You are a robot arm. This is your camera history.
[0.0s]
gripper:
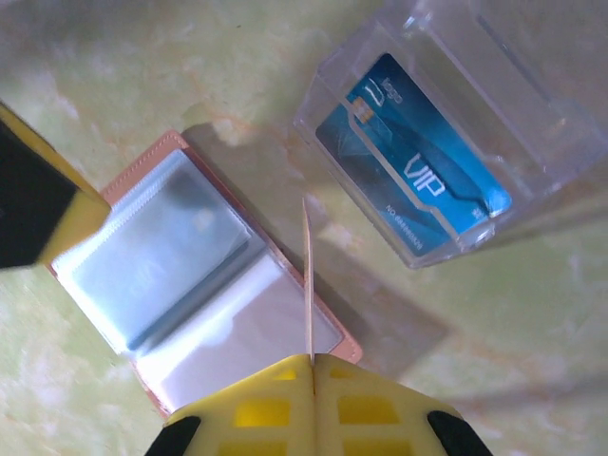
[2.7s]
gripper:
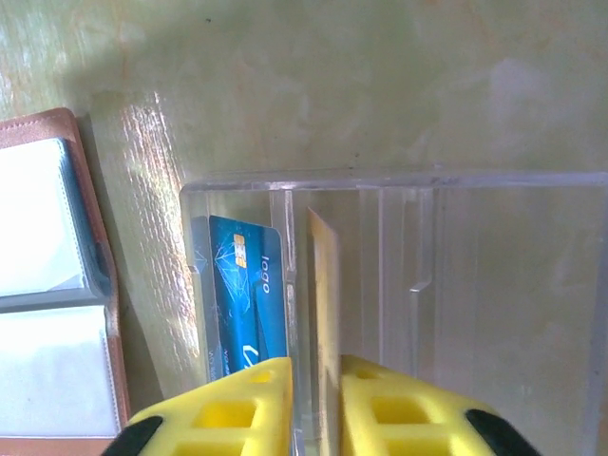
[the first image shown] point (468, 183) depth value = 159 millimeters.
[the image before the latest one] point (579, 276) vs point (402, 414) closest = Point (402, 414).
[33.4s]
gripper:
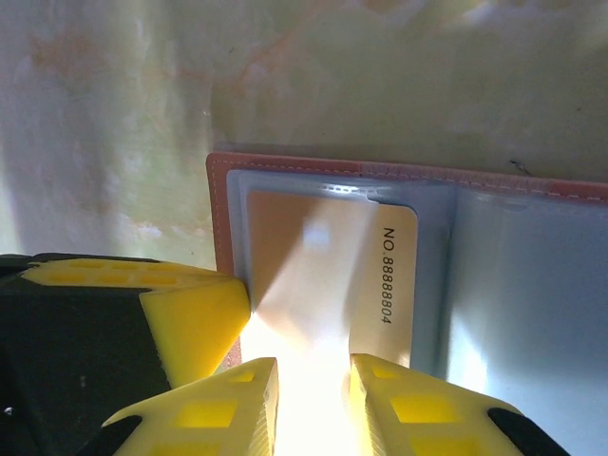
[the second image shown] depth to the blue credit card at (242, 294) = 125 millimeters.
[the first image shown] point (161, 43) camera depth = 209 millimeters.
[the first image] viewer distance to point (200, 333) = 192 millimeters.
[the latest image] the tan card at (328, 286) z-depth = 109 millimeters.
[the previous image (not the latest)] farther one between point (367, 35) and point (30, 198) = Point (30, 198).
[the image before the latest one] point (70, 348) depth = 163 millimeters.
